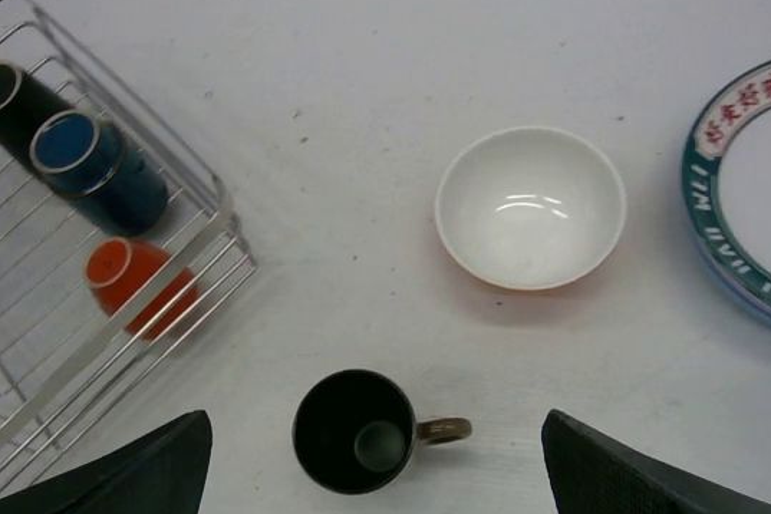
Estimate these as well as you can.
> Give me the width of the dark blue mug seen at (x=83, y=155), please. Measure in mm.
58 mm
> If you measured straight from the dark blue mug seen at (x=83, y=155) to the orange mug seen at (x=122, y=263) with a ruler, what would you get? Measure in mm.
76 mm
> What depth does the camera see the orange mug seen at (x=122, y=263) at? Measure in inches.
14.1 in
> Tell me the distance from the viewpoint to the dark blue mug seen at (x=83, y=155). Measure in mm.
364 mm
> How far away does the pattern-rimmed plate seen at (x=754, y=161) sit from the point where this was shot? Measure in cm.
36.0 cm
